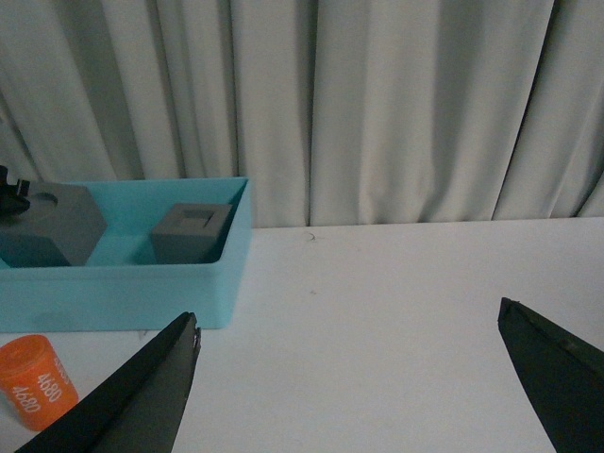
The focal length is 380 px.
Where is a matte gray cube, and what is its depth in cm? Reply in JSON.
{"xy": [185, 238], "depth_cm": 48.4}
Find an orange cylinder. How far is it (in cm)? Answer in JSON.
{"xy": [36, 384], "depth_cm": 32.1}
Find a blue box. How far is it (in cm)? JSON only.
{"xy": [53, 297], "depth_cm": 42.0}
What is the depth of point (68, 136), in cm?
55.7
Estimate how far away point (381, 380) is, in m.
0.39
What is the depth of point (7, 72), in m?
0.50
